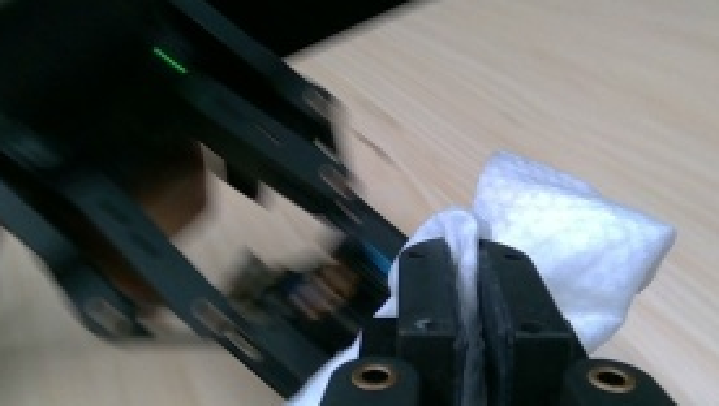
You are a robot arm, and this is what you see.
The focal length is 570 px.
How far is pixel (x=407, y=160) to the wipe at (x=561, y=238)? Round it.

27 cm

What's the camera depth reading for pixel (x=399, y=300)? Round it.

8 cm

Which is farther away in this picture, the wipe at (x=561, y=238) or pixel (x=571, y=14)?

pixel (x=571, y=14)

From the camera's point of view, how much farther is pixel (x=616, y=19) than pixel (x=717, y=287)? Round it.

21 cm

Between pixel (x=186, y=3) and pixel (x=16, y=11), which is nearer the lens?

pixel (x=16, y=11)

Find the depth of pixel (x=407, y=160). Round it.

36 cm

